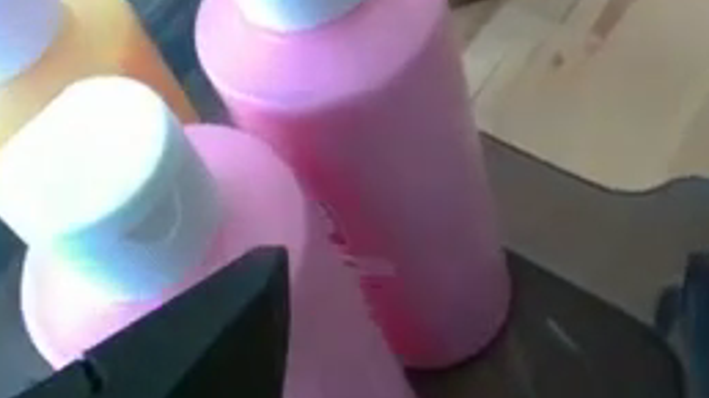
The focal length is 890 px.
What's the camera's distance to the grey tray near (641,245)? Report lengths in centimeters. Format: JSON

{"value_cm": 27.4}

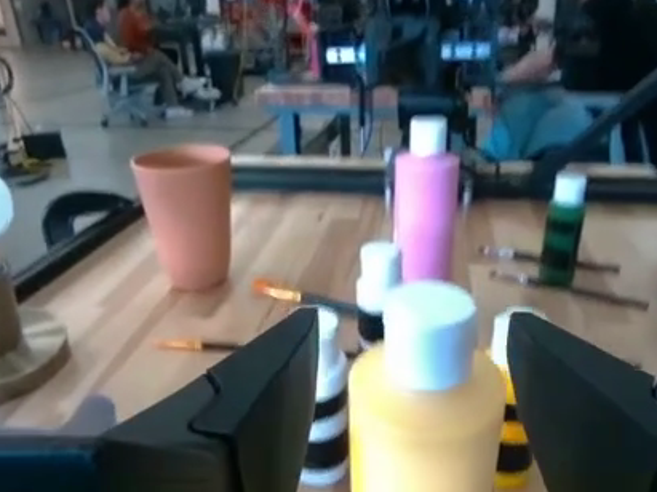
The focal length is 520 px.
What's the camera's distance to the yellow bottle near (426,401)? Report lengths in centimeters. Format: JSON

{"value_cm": 14.5}

